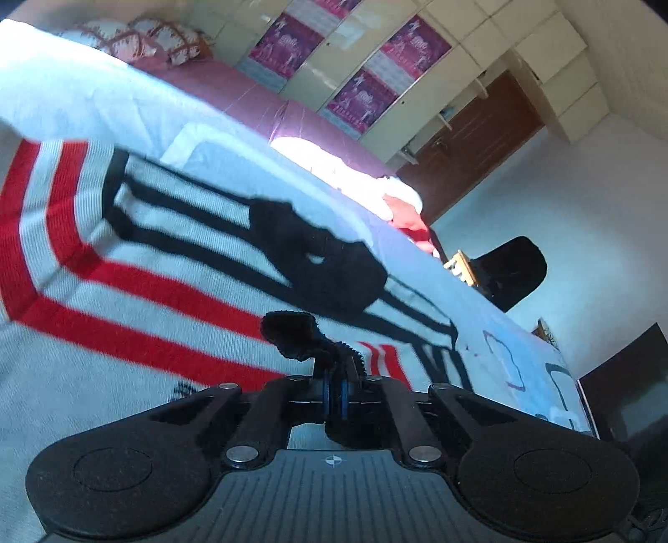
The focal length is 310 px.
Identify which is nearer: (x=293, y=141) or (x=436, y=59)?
(x=293, y=141)

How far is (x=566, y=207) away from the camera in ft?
7.450

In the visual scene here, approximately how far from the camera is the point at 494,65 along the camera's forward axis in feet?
7.196

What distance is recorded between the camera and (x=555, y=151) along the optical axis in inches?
98.00

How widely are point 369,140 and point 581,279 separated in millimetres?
2164

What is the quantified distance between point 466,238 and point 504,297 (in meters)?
1.010

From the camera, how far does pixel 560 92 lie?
190.7 cm

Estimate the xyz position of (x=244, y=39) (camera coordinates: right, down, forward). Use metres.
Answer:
(-0.662, -1.873, 1.751)

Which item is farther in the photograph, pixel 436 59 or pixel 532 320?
pixel 532 320

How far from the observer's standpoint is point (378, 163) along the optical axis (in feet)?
6.120

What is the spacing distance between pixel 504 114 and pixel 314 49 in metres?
2.123

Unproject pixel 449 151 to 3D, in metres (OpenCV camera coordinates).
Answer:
(1.271, -1.469, 3.012)

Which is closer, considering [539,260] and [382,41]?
[382,41]

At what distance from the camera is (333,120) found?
232.8 cm

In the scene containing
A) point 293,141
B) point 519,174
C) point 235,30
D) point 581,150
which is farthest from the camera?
point 519,174

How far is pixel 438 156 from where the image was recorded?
10.032 feet

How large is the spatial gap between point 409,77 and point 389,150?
70.2 cm

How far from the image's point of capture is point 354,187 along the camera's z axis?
3.728 feet

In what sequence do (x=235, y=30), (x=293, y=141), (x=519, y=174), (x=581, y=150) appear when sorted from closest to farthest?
(x=293, y=141)
(x=235, y=30)
(x=581, y=150)
(x=519, y=174)

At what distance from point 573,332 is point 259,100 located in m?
2.674

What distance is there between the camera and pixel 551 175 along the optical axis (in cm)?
249.7

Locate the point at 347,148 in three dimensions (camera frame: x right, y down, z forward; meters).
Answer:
(0.090, -0.770, 1.618)

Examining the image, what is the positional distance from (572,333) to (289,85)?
296.8 centimetres
